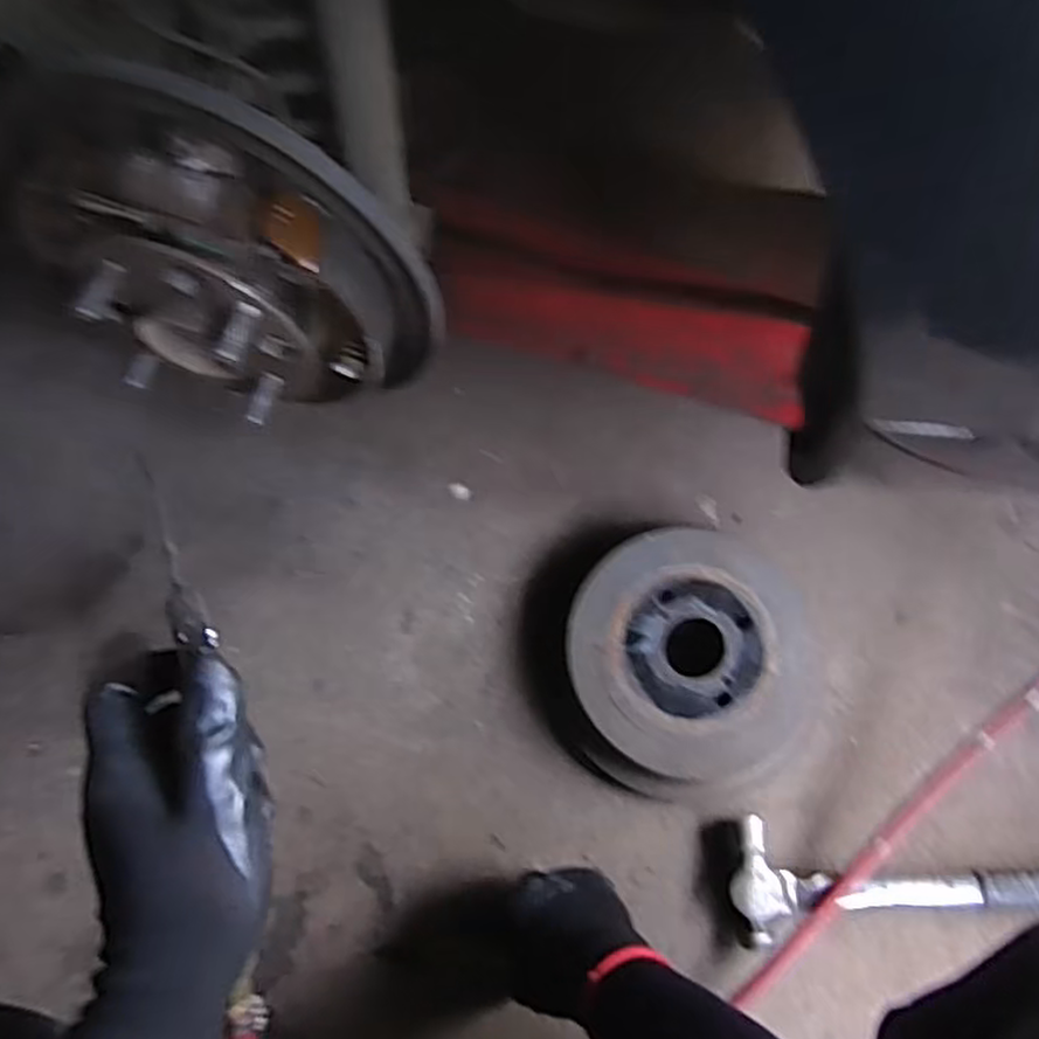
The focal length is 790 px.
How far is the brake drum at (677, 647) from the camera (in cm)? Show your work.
Edges: (691, 525), (691, 799)
Actual span ≈ 24.3 cm
Apparent span = 799 − 525 = 274 px
Depth = focal length × actual span / apparent span = 790 × 24.3 / 274 = 70.1 cm
